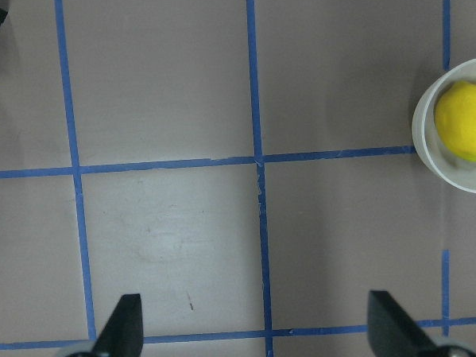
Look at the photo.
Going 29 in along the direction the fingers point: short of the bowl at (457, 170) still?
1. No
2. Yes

1

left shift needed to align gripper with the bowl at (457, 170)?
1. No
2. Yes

1

